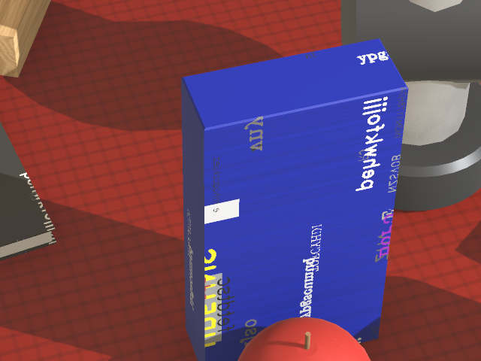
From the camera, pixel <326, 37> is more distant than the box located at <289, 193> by 0.274 m.
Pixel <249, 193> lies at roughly 0.703 m from the camera.
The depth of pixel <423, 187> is 0.860 m.
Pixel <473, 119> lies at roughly 0.882 m from the camera.
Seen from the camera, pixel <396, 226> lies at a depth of 0.870 m.
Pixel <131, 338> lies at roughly 0.811 m from the camera.
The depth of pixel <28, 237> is 0.845 m.
